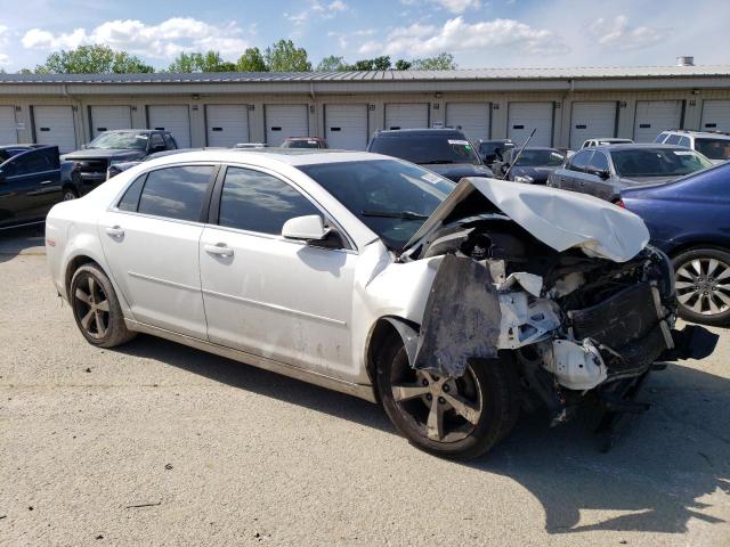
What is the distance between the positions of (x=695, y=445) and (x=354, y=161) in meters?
2.79

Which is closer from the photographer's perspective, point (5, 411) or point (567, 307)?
point (567, 307)

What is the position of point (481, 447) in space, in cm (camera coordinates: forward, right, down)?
(334, 60, 90)

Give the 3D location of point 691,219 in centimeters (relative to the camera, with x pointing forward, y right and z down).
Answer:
(584, 295, -49)

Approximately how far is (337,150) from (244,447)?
8.31ft

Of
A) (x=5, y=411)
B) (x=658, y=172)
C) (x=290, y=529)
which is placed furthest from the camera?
(x=658, y=172)

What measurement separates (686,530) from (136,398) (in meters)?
3.38

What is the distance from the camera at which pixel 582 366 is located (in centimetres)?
317

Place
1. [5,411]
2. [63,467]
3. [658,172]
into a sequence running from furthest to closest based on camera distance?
1. [658,172]
2. [5,411]
3. [63,467]

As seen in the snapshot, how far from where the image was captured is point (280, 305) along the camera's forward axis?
3967 millimetres

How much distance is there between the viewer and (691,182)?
19.7ft

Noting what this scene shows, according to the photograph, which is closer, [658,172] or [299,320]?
[299,320]

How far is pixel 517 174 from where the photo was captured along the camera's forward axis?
1603 centimetres

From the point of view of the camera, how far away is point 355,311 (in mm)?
3619

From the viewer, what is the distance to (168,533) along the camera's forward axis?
290 cm

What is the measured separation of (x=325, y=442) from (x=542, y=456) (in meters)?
1.21

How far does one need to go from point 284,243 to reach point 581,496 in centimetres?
217

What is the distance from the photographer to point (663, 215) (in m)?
5.96

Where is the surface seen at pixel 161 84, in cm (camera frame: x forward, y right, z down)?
(2922, -921, -854)

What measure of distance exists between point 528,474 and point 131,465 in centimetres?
212

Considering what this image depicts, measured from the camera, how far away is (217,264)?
14.0 ft

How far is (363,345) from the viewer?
3.62 meters
